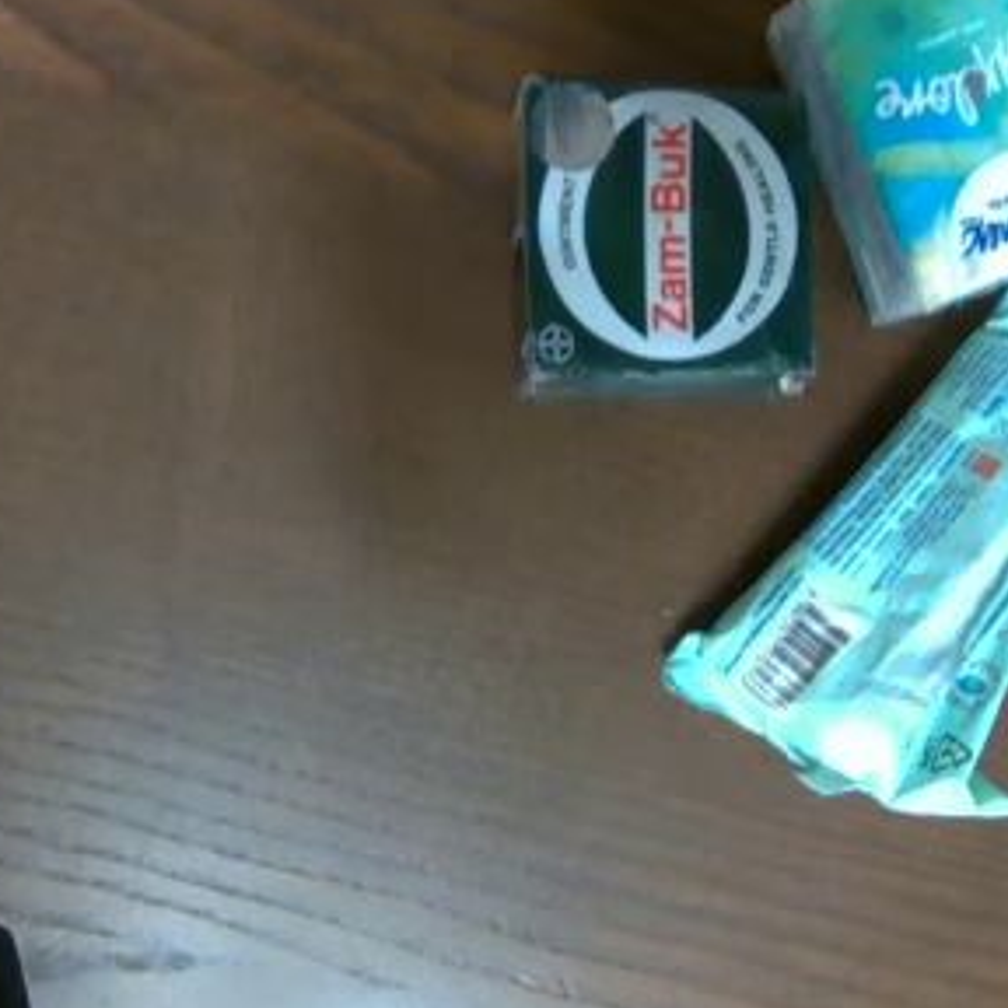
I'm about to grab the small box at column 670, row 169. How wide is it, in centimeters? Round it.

6

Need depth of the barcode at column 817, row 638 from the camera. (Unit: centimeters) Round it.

24

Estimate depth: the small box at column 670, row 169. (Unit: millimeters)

238

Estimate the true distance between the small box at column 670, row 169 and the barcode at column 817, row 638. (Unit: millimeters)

104

